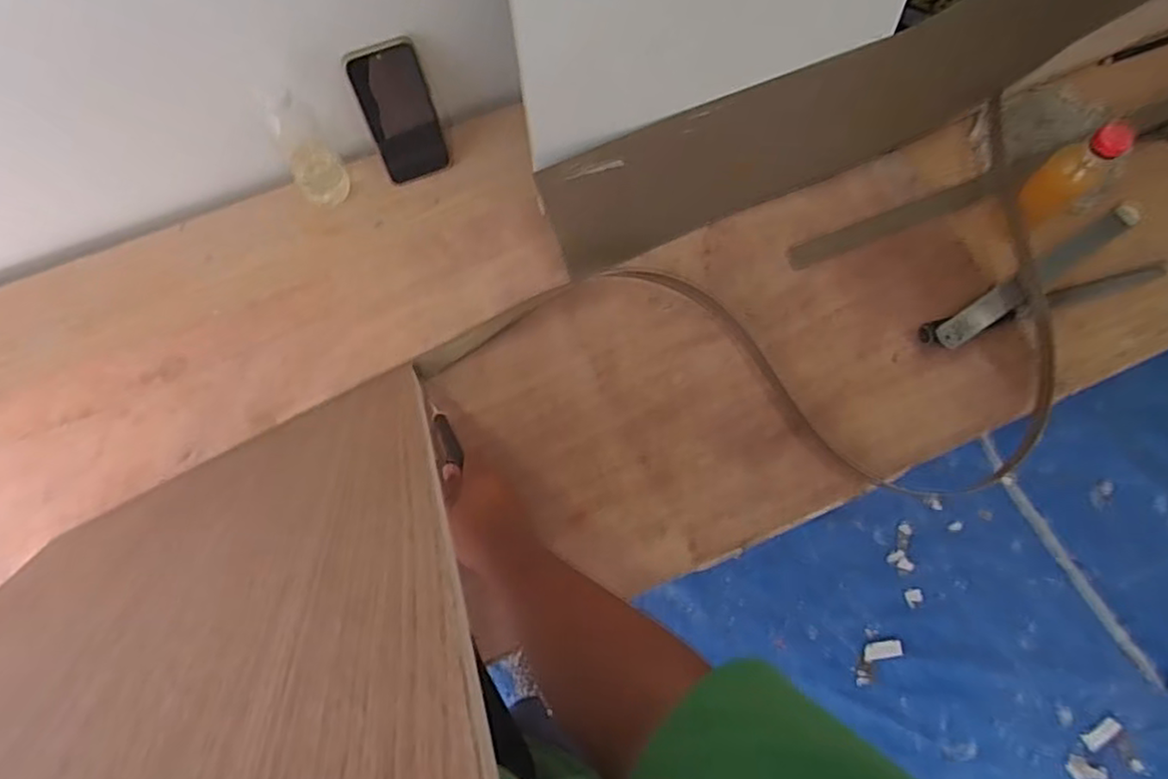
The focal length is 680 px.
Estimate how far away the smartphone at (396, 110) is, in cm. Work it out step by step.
Opposite edges: (374, 44), (420, 178)
Real span parallel to the image plane ≈ 16.4 cm
Span in the image = sqrt((420 - 374)^2 + (178 - 44)^2) = 142 px
Distance = focal length * real span / span in the image = 680 * 16.4 / 142 = 78.5 cm
